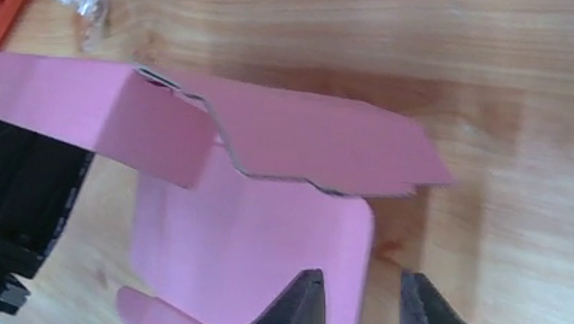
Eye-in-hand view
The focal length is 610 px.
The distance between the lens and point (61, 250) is 49 centimetres.
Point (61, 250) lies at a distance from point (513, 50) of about 39 centimetres.
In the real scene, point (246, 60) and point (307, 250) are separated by 12 centimetres, point to point.
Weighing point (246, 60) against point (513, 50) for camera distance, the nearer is point (513, 50).
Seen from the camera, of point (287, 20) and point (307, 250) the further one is point (287, 20).
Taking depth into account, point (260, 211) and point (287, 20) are 9 centimetres apart.
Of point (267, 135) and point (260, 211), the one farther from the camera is point (260, 211).
